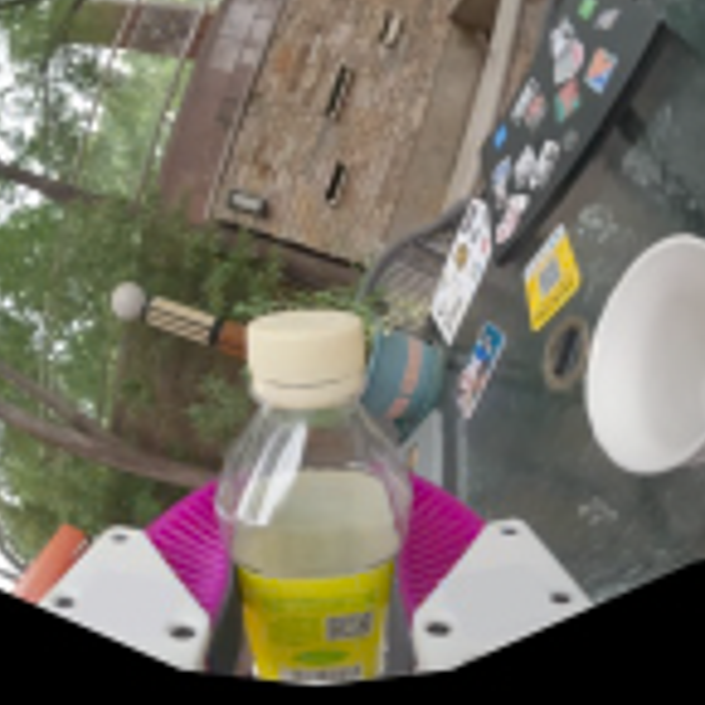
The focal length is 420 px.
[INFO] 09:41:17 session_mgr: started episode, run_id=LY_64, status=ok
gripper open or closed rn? Partly open, around a bottle
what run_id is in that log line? The run_id is LY_64.
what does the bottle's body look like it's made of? Clear plastic
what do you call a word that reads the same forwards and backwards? It's called a palindrome.
For this image, determine the depth of the spot at 615,357. Give it in feet. The depth is 0.7 ft.
I need to know if the brick building at 357,60 is closer than 5 ft to the camera. True or false? False
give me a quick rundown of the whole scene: A gripper with magenta fingers and white plates is at a clear bottle with a cream cap and a yellow label. To the right is a dark surface with lots of stickers and a white bowl. The view is tilted, with trees on the left and a building with a brick or stone wall at the top.
